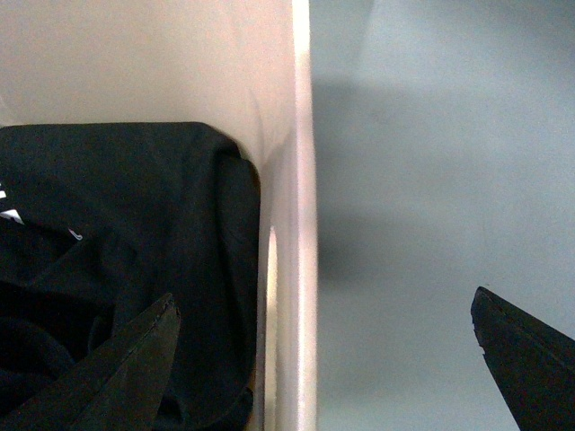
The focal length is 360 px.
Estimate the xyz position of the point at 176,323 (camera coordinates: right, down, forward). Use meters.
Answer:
(-0.031, 0.029, 0.100)

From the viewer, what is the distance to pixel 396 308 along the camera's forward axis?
29.4 centimetres

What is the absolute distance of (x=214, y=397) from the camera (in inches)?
6.27

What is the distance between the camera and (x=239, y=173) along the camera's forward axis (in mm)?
188

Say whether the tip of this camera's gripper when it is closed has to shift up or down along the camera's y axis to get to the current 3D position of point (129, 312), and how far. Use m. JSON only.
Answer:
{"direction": "down", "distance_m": 0.027}

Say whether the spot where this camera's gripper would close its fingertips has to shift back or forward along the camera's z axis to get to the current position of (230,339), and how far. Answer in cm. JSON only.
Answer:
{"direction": "forward", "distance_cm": 6.5}

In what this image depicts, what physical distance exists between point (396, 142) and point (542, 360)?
0.261 metres

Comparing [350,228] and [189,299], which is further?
[350,228]

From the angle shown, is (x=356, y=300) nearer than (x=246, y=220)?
No

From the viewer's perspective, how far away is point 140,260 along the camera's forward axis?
0.643 ft

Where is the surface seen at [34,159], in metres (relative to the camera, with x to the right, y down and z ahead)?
(-0.144, -0.035, 0.202)

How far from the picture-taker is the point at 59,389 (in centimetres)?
6.5

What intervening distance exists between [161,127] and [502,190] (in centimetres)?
28.9

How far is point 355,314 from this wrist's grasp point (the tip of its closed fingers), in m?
0.203

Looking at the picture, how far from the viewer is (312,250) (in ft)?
0.230

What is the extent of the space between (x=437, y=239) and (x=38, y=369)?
0.297 metres

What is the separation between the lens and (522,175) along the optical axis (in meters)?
0.321

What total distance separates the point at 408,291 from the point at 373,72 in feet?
0.642

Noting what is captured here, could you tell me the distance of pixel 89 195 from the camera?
0.197 m

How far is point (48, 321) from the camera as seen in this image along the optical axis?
206 millimetres

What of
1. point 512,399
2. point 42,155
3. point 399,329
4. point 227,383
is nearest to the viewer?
point 512,399

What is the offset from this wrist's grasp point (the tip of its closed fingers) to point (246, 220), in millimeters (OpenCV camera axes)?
(-28, -22, 78)

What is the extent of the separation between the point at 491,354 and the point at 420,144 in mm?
254

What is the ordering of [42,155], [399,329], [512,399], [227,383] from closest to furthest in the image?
1. [512,399]
2. [227,383]
3. [42,155]
4. [399,329]

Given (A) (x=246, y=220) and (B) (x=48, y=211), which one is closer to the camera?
(A) (x=246, y=220)

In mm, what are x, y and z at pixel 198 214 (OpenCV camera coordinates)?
(-44, -3, 176)
